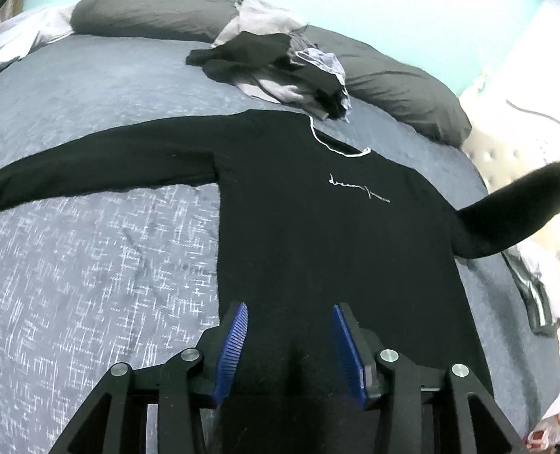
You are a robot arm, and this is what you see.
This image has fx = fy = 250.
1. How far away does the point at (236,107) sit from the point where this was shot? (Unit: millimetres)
about 420 mm
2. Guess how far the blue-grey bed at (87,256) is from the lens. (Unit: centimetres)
about 17.3 cm
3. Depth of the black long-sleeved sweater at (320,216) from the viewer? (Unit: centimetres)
about 30.6 cm
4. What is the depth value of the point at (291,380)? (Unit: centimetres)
about 17.9 cm
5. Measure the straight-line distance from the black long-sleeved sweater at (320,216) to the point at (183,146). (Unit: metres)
about 0.188 m
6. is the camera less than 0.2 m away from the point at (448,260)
no
